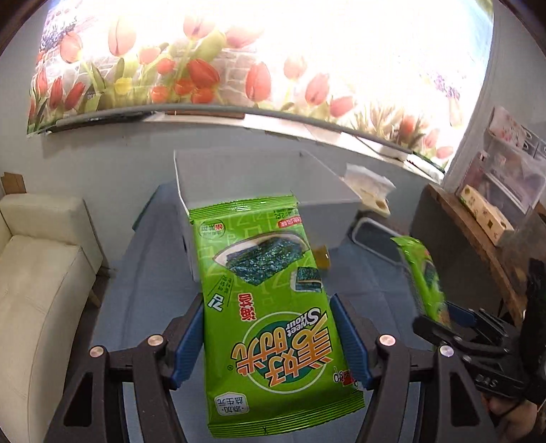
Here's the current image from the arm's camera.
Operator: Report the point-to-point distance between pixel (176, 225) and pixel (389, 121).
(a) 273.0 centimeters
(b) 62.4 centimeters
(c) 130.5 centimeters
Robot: b
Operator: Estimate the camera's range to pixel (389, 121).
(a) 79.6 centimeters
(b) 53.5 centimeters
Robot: b
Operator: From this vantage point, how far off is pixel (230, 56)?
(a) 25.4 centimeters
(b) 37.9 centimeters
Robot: b
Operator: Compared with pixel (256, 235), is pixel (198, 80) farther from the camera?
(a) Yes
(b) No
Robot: a
